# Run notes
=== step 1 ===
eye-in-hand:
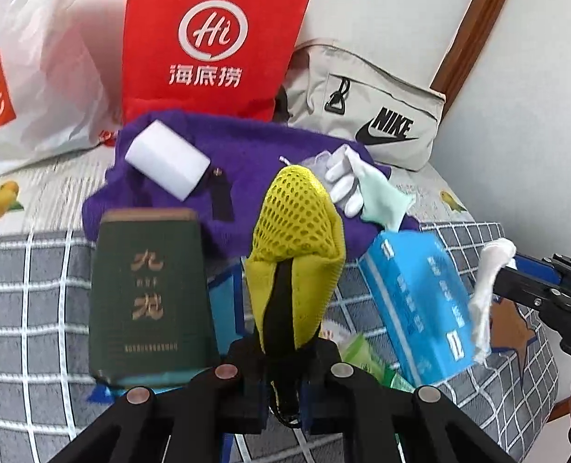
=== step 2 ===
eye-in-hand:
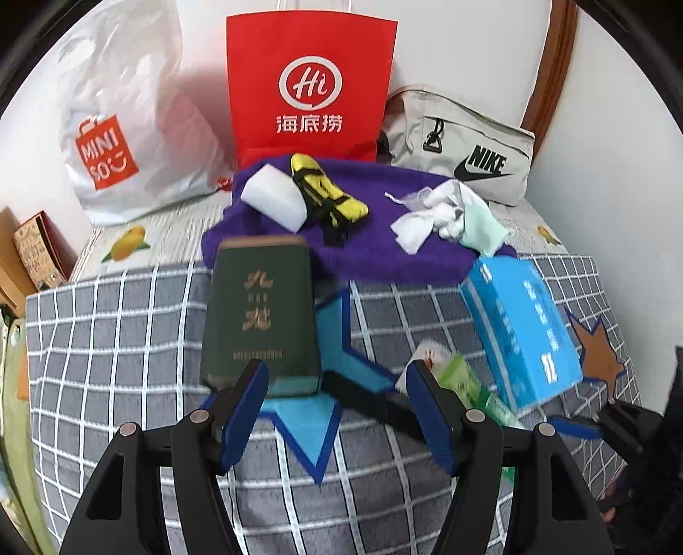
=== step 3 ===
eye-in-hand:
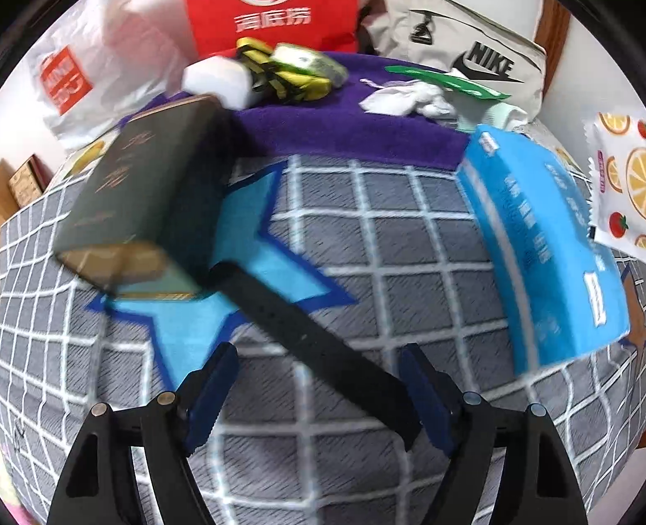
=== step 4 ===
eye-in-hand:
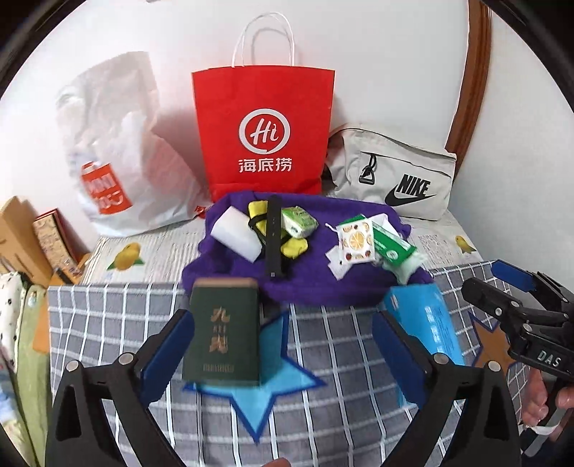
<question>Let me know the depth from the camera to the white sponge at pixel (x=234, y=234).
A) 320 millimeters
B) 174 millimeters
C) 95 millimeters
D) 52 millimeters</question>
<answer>A</answer>
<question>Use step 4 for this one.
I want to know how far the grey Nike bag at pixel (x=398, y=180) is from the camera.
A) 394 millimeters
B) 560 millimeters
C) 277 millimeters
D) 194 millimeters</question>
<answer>A</answer>
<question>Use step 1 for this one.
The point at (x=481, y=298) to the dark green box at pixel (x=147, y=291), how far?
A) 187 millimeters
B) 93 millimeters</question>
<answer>A</answer>
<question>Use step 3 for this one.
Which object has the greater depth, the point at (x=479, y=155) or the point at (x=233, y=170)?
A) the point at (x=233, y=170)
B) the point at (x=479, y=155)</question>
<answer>A</answer>
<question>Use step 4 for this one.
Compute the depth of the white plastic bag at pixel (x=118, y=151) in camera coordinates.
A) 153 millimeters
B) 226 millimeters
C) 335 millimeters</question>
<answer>B</answer>
